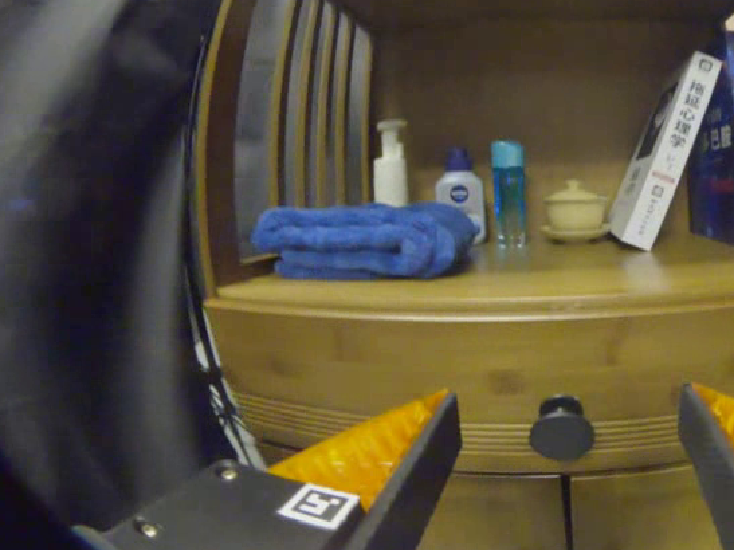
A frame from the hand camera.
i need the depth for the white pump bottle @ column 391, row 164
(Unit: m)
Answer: That's 0.553 metres.
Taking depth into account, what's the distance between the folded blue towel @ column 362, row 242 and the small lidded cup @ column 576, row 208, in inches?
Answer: Somewhere around 10.2 inches.
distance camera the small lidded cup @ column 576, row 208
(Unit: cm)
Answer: Around 44.0 centimetres.
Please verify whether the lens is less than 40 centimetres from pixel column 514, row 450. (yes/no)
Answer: yes
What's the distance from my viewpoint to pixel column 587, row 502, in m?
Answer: That's 0.256 metres.
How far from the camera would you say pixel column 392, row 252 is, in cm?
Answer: Roughly 34.5 centimetres from the viewpoint.
